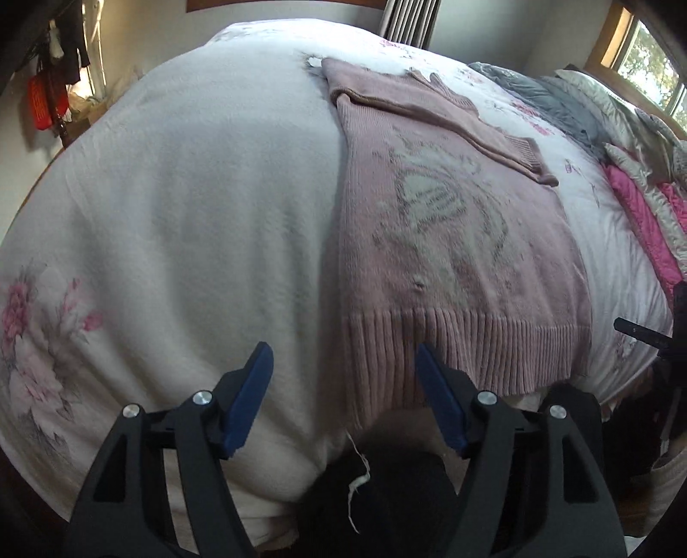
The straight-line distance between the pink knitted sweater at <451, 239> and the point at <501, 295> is 7.4cm.
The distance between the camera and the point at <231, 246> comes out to 16.7cm.
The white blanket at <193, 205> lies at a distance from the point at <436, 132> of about 32.6cm.
